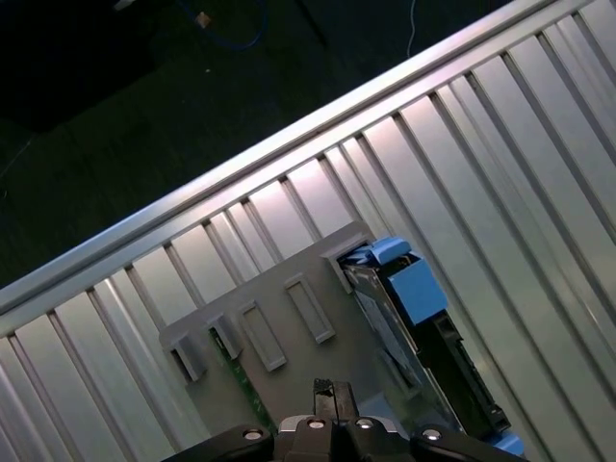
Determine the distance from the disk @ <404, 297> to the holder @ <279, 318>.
Best guess: 0.16 m.
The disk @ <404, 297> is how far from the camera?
Roughly 0.18 m from the viewpoint.
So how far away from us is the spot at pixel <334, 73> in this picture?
Roughly 1.23 m.
